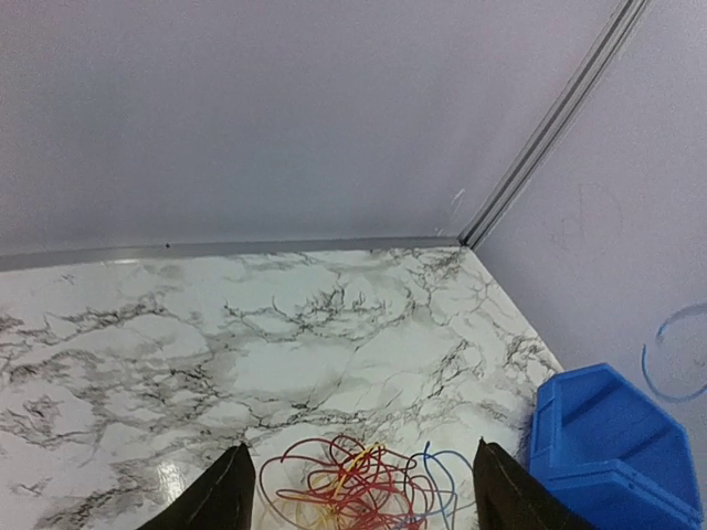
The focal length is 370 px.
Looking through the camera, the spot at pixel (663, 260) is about 43.9 cm away.
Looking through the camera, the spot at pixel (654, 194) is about 44.1 cm away.
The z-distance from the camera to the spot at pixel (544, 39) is 40.9 cm.
